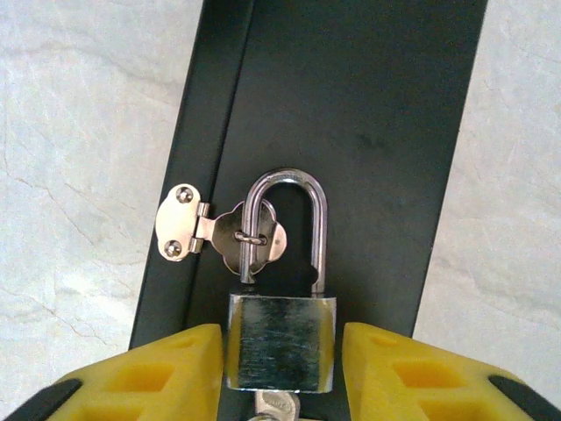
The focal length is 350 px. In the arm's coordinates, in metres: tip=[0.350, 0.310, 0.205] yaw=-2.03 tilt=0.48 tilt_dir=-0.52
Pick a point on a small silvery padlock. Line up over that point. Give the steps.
Small silvery padlock: at (280, 342)
Spot straight below the gripper: (281, 341)
Gap right in the picture ≈ 0.000 m
Gap up in the picture ≈ 0.003 m
Picture right, in the arm's axes = (cos(yaw), sin(yaw)) = (cos(-2.03), sin(-2.03)) = (-0.443, -0.896)
Picture up, in the arm's axes = (-sin(yaw), cos(yaw)) = (0.896, -0.443)
Move = gap right × picture right + gap up × picture up = 0.000 × (-0.443, -0.896) + 0.003 × (0.896, -0.443) = (0.003, -0.001) m
New position = tip + move = (0.350, 0.310) + (0.003, -0.001) = (0.353, 0.309) m
Distance to move = √(0.003² + (-0.001)²) = 0.003 m
Lined up before moving (within 0.02 m)? 0.003 < 0.02, so yes
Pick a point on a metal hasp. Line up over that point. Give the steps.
Metal hasp: at (218, 231)
Spot straight below the gripper: (281, 341)
Gap right in the picture ≈ -0.018 m
Gap up in the picture ≈ 0.030 m
Picture right, in the arm's axes = (cos(yaw), sin(yaw)) = (cos(-2.03), sin(-2.03)) = (-0.443, -0.896)
Picture up, in the arm's axes = (-sin(yaw), cos(yaw)) = (0.896, -0.443)
Move = gap right × picture right + gap up × picture up = -0.018 × (-0.443, -0.896) + 0.030 × (0.896, -0.443) = (0.035, 0.003) m
New position = tip + move = (0.350, 0.310) + (0.035, 0.003) = (0.385, 0.313) m
Distance to move = √(0.035² + 0.003²) = 0.035 m
Lined up before moving (within 0.02 m)? 0.035 ≥ 0.02, so no
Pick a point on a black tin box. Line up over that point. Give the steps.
Black tin box: at (378, 131)
Spot straight below the gripper: (281, 341)
Gap right in the picture ≈ 0.033 m
Gap up in the picture ≈ 0.062 m
Picture right, in the arm's axes = (cos(yaw), sin(yaw)) = (cos(-2.03), sin(-2.03)) = (-0.443, -0.896)
Picture up, in the arm's axes = (-sin(yaw), cos(yaw)) = (0.896, -0.443)
Move = gap right × picture right + gap up × picture up = 0.033 × (-0.443, -0.896) + 0.062 × (0.896, -0.443) = (0.041, -0.057) m
New position = tip + move = (0.350, 0.310) + (0.041, -0.057) = (0.391, 0.253) m
Distance to move = √(0.041² + (-0.057)²) = 0.070 m
Lined up before moving (within 0.02 m)? 0.070 ≥ 0.02, so no
